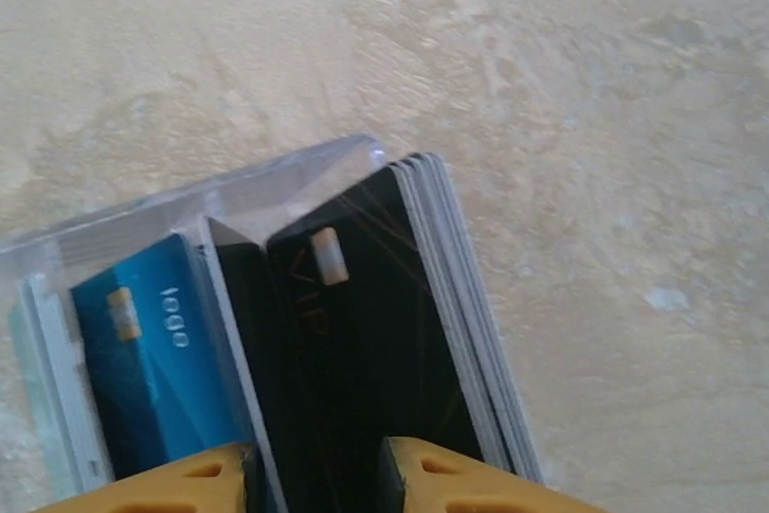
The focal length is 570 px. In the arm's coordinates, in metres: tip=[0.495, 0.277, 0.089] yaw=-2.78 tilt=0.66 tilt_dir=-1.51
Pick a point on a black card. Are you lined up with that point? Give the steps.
Black card: at (372, 353)
Where the gripper would land, going straight down: (309, 453)
Offset right in the picture: about 0.009 m
Offset up in the picture: about 0.018 m
Picture right, in the arm's axes = (cos(yaw), sin(yaw)) = (cos(-2.78), sin(-2.78)) = (-0.935, -0.354)
Picture up, in the arm's axes = (-sin(yaw), cos(yaw)) = (0.354, -0.935)
Move = offset right * picture right + offset up * picture up = 0.009 * (-0.935, -0.354) + 0.018 * (0.354, -0.935) = (-0.002, -0.020) m
Target = tip + move = (0.495, 0.277) + (-0.002, -0.020) = (0.493, 0.257) m
Distance to move = sqrt((-0.002)^2 + (-0.020)^2) = 0.02010 m
Lined up (within 0.02 m)? 0.02010 >= 0.02, so no
